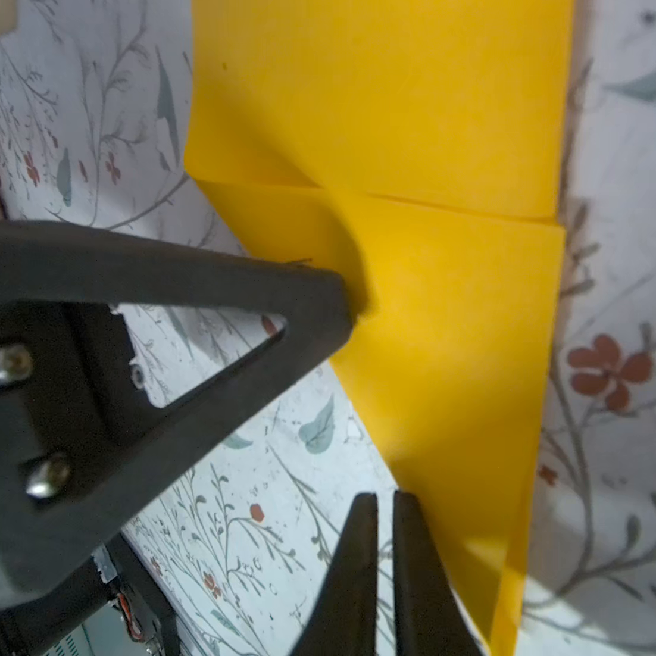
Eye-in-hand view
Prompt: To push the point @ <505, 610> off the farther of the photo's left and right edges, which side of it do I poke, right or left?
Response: right

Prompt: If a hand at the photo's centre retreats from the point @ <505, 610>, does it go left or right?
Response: left

